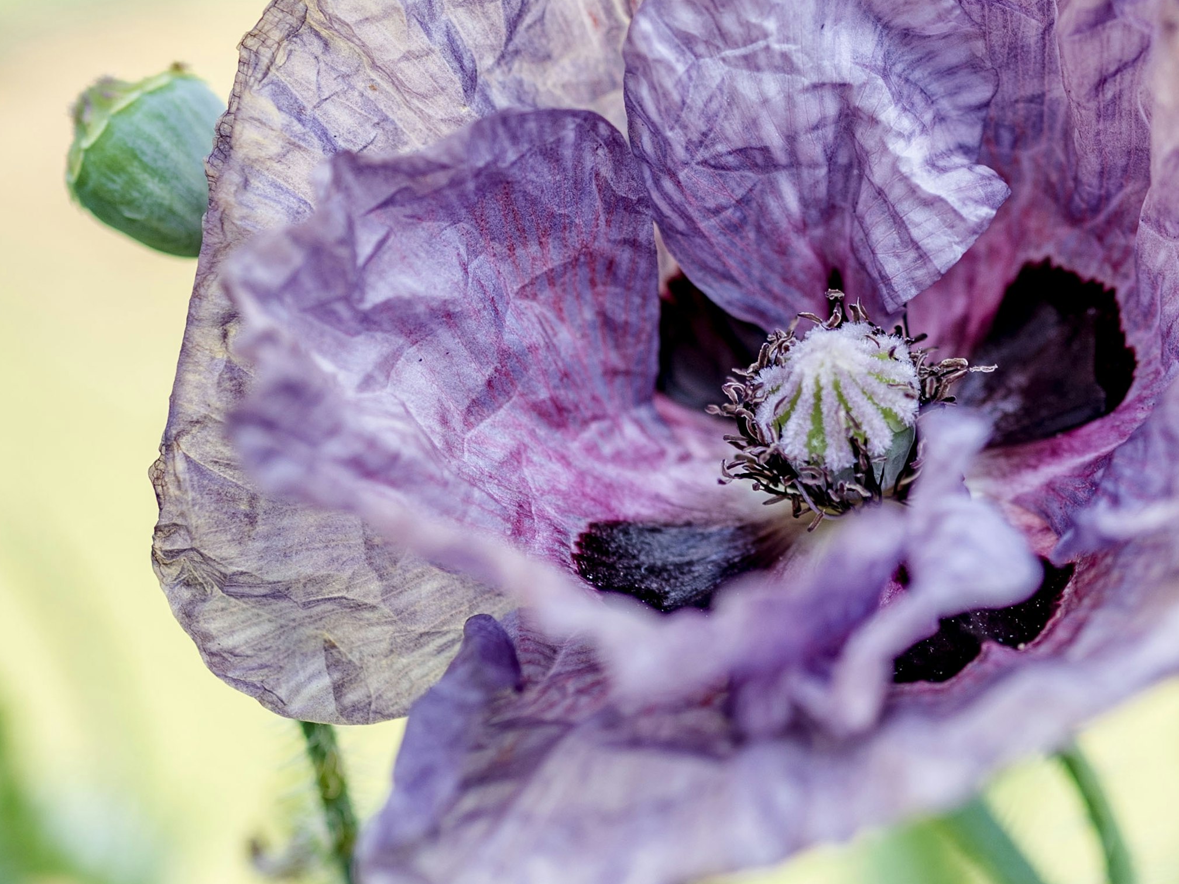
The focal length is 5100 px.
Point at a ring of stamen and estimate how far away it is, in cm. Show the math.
Location: (832, 411)
Edge pixels: (731, 478), (926, 350)
Size in pixels = sqrt((926 - 731)^2 + (478 - 350)^2) = 233 px
True size ≈ 1.3 cm
Distance from the camera = focal length * true size / size in pixels = 5100 * 1.3 / 233 = 28.5 cm
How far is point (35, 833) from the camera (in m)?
0.363
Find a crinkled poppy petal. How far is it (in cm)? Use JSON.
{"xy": [1112, 630], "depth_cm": 24.8}
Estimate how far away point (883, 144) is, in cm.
28.5
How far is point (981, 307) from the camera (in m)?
0.301
